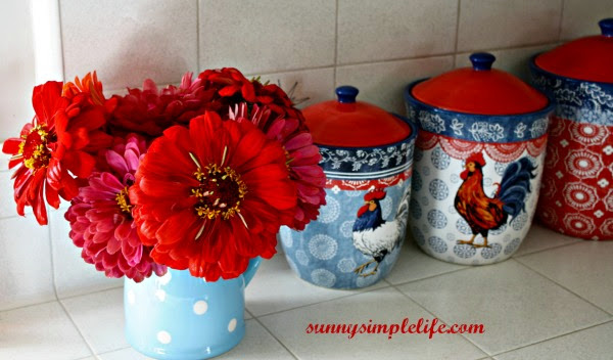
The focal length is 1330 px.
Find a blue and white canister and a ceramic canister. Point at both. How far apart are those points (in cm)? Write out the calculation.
Blue and white canister: pixel (474, 177), depth ~ 131.8 cm
Ceramic canister: pixel (578, 137), depth ~ 139.5 cm
Difference across the image ~ 12.7 cm
Depth difference = 139.5 - 131.8 = 7.7 cm
Distance = sqrt(difference across the image**2 + depth difference**2) = sqrt(12.7**2 + 7.7**2) = 14.9 cm
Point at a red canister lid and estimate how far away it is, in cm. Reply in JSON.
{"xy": [480, 90], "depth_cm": 131.4}
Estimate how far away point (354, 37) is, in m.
1.340
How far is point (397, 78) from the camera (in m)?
1.388
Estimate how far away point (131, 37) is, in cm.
123.1
